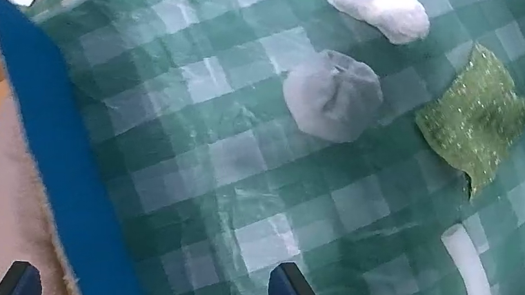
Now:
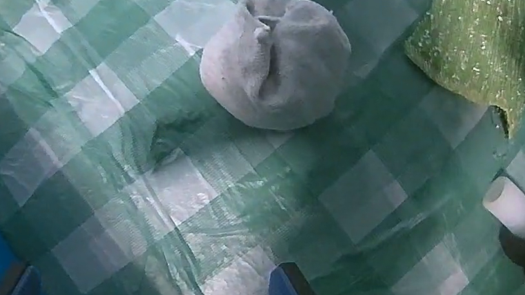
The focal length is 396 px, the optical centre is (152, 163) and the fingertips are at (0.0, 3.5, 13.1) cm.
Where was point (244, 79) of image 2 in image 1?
[316, 96]
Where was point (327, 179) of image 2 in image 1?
[340, 183]
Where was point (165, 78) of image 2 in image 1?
[255, 82]
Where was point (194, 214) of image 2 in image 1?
[247, 178]
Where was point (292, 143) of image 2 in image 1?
[325, 151]
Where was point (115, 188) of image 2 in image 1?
[197, 143]
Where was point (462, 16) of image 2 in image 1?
[461, 109]
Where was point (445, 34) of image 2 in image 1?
[446, 116]
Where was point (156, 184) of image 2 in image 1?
[227, 149]
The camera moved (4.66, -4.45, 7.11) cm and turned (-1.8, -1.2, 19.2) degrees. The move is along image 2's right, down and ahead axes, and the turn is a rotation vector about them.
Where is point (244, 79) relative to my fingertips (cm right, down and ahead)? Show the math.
Same point in image 1: (316, 96)
Lens distortion: too large to triangulate
Estimated depth ≈ 13.9 cm
Right of the camera ≈ 3.3 cm
Down from the camera ≈ -3.1 cm
From the fingertips = (right, down, depth) - fingertips = (3.3, -3.1, 13.9) - (0.0, 3.5, 13.1) = (3.3, -6.6, 0.8) cm
Between the fingers? no
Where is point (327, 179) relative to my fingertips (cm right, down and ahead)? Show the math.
Same point in image 1: (340, 183)
Lens distortion: too large to triangulate
Estimated depth ≈ 16.9 cm
Right of the camera ≈ 8.0 cm
Down from the camera ≈ 0.7 cm
From the fingertips = (right, down, depth) - fingertips = (8.0, 0.7, 16.9) - (0.0, 3.5, 13.1) = (8.0, -2.8, 3.8) cm
Between the fingers? no
